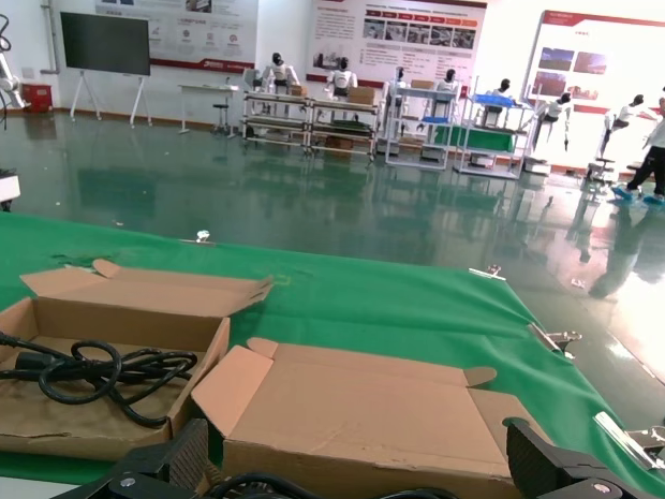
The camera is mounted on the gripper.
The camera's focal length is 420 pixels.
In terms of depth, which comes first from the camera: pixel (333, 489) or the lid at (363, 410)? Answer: It's pixel (333, 489).
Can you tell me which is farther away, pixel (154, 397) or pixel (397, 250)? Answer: Farther: pixel (397, 250)
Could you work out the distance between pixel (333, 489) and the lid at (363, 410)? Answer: approx 0.3 ft
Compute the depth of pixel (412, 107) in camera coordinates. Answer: It's roughly 19.2 ft from the lens.
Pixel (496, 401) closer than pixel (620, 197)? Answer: Yes
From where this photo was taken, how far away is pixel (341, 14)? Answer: Close to 18.8 ft.
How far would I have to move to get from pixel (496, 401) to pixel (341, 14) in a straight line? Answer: Roughly 20.6 ft in a straight line.
